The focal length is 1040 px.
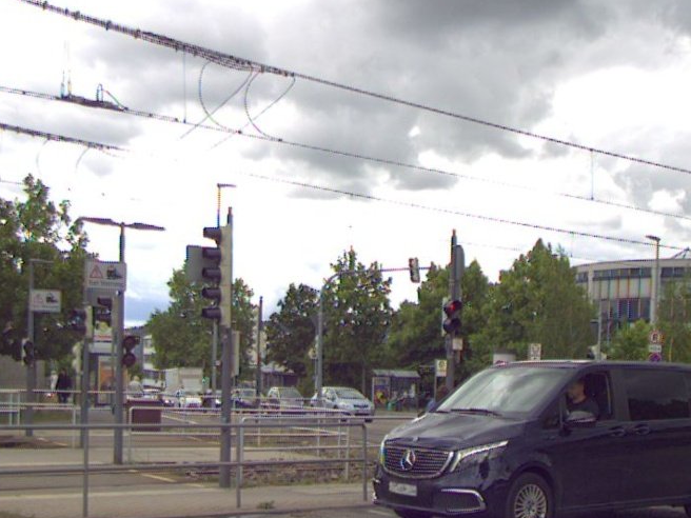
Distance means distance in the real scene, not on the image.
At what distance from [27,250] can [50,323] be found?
2865mm

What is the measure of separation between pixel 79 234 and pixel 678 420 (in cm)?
2446

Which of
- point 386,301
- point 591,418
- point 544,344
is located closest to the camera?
point 591,418

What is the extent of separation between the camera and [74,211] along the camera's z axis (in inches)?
1318

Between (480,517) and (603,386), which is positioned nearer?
(480,517)

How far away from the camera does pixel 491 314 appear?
75996 mm

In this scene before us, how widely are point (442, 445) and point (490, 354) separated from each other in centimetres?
5528

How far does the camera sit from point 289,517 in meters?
10.9

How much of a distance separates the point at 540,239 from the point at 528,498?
5485 cm

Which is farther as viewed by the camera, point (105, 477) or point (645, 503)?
point (105, 477)

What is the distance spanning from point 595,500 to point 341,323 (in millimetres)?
67588

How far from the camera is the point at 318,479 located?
15.2 m

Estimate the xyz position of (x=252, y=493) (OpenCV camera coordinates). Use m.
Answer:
(-1.18, 2.84, 12.83)

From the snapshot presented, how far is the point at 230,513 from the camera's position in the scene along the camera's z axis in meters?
11.3

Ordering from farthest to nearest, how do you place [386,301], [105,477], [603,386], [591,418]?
[386,301] > [105,477] > [603,386] > [591,418]

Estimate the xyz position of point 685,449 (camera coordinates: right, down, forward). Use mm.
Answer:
(3959, 2145, 12237)

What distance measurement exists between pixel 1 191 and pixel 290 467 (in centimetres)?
1782

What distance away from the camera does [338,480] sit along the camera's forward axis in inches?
593

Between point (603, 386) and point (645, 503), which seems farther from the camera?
point (645, 503)

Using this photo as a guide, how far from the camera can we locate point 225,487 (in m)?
13.6

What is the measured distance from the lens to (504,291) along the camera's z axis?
77.3 m

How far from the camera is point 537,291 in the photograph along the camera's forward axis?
74.3 metres

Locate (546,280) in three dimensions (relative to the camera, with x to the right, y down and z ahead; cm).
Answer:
(1195, 134, 6356)
